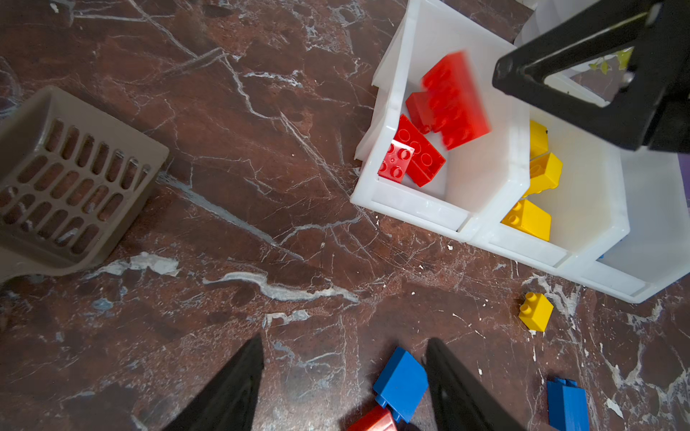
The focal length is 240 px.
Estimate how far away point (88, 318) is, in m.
0.162
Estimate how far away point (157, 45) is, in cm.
21.6
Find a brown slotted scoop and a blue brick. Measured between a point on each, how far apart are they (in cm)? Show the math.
Brown slotted scoop: pixel (67, 186), depth ≈ 17.3 cm
Blue brick: pixel (401, 383), depth ≈ 19.7 cm
Gap across the image ≈ 28.6 cm
Depth gap = 19.7 - 17.3 = 2.4 cm
Straight-line distance = √(gap across the image² + depth gap²) = √(28.6² + 2.4²) = 28.7 cm
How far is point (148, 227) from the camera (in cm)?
18.4
